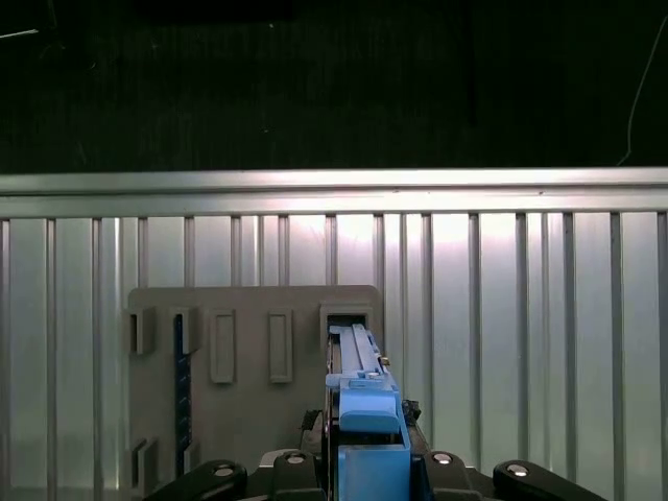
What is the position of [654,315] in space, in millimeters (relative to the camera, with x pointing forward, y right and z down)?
(339, 266, 50)

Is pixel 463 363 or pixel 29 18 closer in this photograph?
pixel 463 363

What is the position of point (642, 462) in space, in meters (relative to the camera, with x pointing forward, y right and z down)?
(0.339, 0.256, 0.172)

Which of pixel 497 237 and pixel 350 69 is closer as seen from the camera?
pixel 497 237

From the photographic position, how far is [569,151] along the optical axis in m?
1.153

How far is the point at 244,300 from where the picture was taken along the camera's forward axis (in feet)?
1.093

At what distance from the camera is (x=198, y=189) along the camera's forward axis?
0.342 m

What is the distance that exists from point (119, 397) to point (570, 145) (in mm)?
1247

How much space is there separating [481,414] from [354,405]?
25.6 centimetres

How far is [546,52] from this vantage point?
3.777ft

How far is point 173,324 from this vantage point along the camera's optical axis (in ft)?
1.023

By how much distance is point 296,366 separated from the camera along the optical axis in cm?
33.3

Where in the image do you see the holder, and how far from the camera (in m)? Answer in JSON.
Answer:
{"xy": [252, 377], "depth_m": 0.333}

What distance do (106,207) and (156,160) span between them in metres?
0.919

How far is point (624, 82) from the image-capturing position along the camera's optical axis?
1.155 m

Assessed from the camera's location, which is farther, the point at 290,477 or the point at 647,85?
the point at 647,85

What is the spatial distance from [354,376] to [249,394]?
20.1 centimetres

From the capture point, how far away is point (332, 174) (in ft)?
1.118
